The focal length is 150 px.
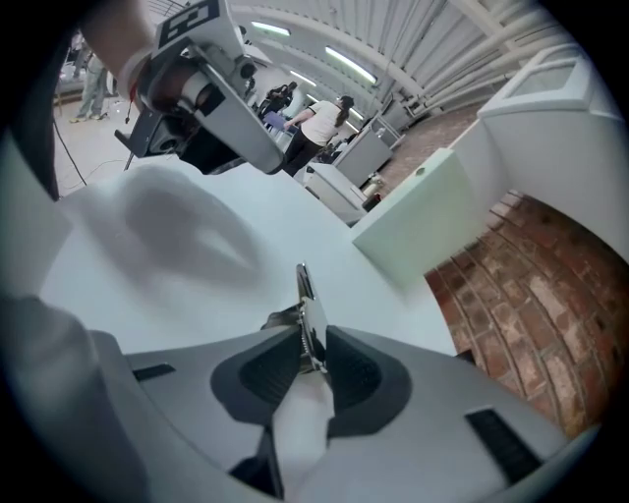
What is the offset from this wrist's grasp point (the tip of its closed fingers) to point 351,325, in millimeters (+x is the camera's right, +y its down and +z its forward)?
(56, 51, 83)

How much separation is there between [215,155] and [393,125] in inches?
170.01

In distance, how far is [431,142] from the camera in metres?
1.084

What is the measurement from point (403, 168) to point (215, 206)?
179.9 cm

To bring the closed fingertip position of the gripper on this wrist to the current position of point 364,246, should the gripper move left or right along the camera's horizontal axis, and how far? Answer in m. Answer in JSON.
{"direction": "right", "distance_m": 0.133}

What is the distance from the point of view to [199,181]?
166 millimetres

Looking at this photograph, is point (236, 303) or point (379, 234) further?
point (379, 234)

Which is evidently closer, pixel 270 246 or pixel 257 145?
pixel 257 145

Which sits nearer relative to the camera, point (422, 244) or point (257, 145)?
point (257, 145)

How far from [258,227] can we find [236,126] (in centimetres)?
13.1

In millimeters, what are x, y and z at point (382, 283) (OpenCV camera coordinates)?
(168, 82, 350)

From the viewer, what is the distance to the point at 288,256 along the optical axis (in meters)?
0.197

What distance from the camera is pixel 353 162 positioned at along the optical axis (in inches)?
79.81

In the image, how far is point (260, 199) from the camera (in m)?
0.236

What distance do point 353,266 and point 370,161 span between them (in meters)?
2.304

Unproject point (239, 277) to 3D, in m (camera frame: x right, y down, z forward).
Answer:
(-0.075, 0.026, 0.134)

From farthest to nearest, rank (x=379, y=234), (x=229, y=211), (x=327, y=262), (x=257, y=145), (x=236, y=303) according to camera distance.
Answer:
(x=379, y=234)
(x=327, y=262)
(x=229, y=211)
(x=236, y=303)
(x=257, y=145)

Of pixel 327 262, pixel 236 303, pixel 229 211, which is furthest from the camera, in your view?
pixel 327 262

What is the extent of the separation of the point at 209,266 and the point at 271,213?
139mm

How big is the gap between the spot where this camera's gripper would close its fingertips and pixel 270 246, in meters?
0.114

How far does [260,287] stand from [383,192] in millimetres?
1598

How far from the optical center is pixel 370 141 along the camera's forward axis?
1.818 m

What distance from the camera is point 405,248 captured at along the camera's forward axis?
355mm

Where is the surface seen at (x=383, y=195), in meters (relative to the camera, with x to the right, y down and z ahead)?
(0.665, -0.542, 1.328)

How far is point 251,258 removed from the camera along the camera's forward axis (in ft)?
0.511

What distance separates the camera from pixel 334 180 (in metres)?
1.040

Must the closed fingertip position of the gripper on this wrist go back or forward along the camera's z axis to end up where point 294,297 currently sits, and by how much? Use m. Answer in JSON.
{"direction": "forward", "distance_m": 0.057}
